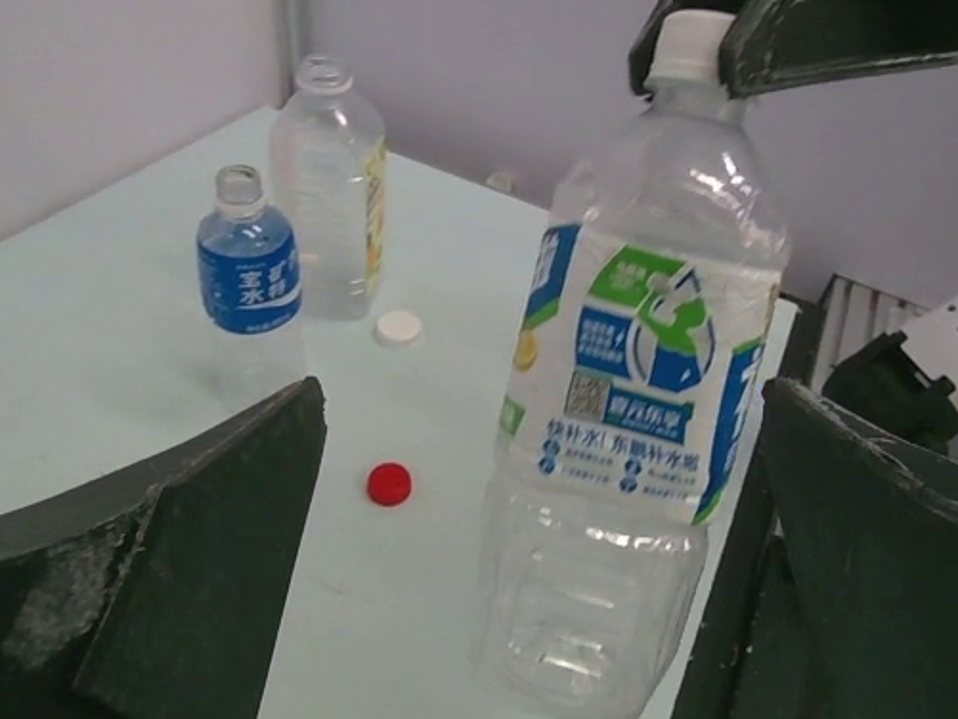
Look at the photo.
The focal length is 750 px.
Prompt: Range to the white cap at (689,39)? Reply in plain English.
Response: I'd estimate 7.5 inches.

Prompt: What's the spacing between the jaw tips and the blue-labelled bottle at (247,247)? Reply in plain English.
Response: The blue-labelled bottle at (247,247) is 15.3 inches away.

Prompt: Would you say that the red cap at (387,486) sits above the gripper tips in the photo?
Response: No.

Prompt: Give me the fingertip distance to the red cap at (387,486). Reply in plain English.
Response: About 16.8 inches from the red cap at (387,486).

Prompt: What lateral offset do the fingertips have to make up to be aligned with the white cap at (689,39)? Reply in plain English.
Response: 1.5 inches right, more or less.

